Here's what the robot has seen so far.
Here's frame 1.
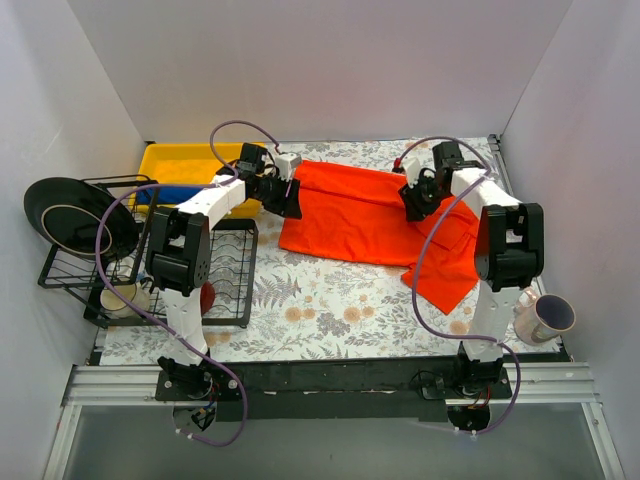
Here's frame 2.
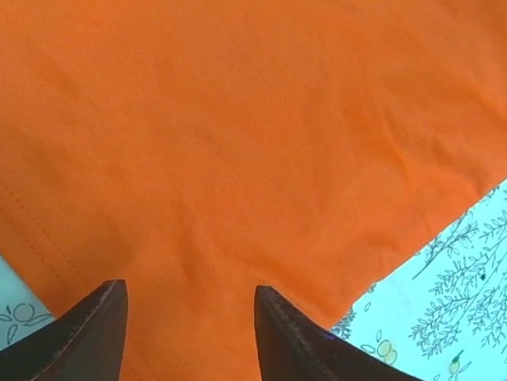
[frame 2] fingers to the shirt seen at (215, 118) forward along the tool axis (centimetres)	8.7
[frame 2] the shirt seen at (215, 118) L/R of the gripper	right
